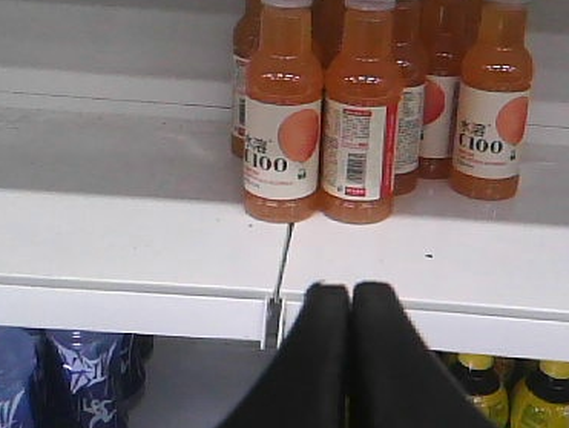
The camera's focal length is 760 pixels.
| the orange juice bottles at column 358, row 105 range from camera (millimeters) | 588 |
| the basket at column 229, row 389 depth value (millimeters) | not found |
